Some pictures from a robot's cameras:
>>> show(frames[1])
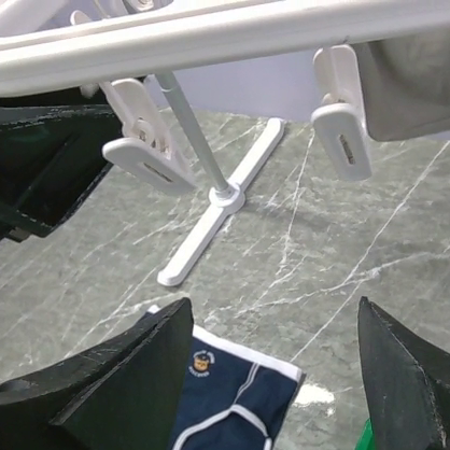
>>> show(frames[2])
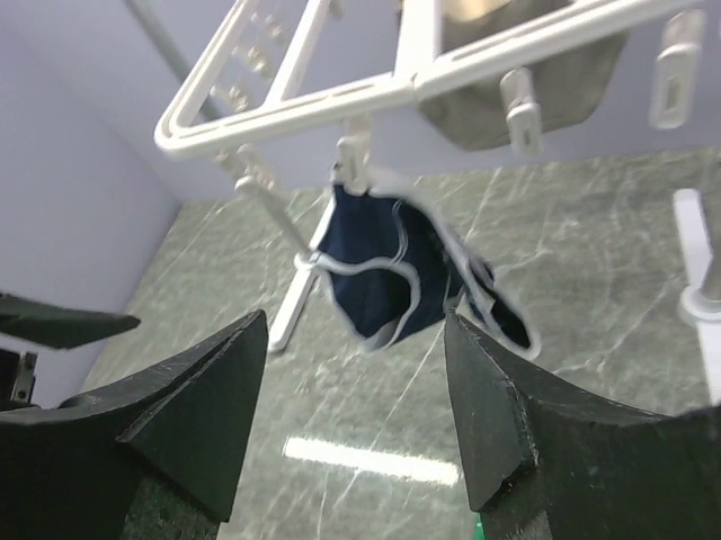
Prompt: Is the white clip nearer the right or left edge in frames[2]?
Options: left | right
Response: right

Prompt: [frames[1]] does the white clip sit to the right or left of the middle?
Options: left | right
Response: left

